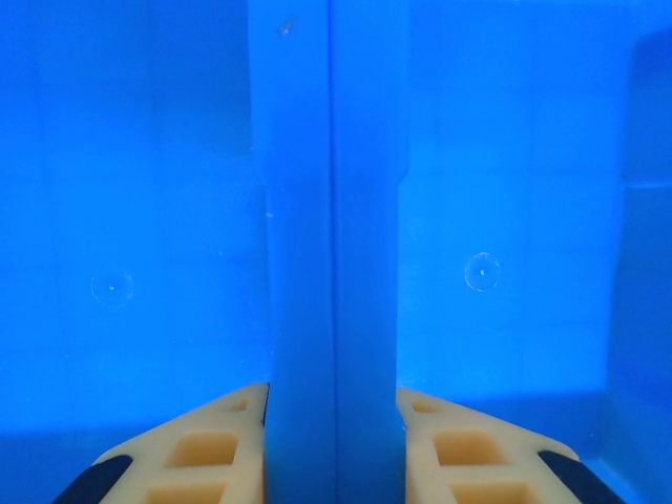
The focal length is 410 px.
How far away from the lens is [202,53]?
10.5 centimetres

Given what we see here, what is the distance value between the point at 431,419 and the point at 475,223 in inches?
2.53

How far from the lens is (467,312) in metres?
0.121

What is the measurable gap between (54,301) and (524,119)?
0.140 meters

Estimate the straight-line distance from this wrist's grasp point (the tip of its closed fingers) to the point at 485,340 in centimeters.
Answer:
5.5

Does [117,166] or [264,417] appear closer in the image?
[264,417]

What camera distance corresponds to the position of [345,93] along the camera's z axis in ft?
0.176

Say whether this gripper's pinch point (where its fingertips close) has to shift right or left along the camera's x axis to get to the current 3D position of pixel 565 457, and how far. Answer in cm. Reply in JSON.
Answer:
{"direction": "right", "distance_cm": 3.3}

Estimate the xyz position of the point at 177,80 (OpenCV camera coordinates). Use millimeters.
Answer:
(-39, -45, 106)

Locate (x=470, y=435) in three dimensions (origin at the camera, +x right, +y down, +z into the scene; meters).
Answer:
(0.022, 0.029, 0.065)

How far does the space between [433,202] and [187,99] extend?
71 millimetres

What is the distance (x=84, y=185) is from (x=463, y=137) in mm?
103

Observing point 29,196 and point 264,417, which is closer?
point 264,417

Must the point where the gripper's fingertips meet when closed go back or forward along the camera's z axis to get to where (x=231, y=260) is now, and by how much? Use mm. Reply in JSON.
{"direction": "forward", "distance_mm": 21}

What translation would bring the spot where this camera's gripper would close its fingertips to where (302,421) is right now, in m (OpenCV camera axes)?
(-0.005, -0.011, -0.033)

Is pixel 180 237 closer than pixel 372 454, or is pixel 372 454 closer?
pixel 372 454

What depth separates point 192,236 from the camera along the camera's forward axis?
11.2 centimetres

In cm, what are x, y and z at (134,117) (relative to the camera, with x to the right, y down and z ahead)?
(-5.1, -3.6, 10.7)

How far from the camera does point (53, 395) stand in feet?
0.378

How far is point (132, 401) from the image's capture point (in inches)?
4.62

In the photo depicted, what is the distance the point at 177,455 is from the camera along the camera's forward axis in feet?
0.202

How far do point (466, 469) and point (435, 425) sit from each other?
0.013 m

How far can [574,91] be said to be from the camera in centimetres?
11.5

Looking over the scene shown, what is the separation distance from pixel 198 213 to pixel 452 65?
0.260 feet

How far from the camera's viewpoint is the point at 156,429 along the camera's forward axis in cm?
6.6
